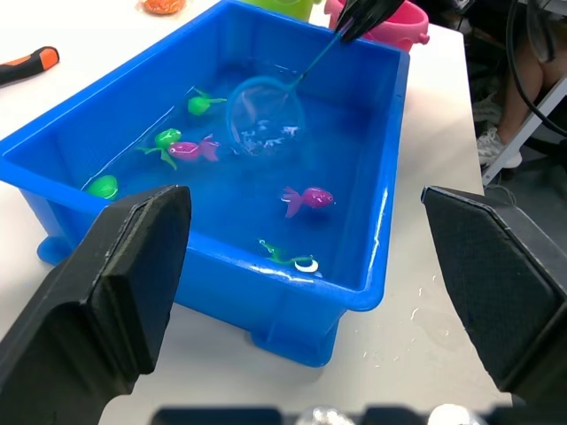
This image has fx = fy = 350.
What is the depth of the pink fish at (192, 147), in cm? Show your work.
Actual span ≈ 3.7 cm
Edge pixels: (169, 147), (217, 147)
Span in pixels = 217 - 169 = 48 px
Distance from the camera = focal length * actual span / span in pixels = 350 * 3.7 / 48 = 27.0 cm
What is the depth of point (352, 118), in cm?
35.7
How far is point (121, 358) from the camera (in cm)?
6.3
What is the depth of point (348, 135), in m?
0.334
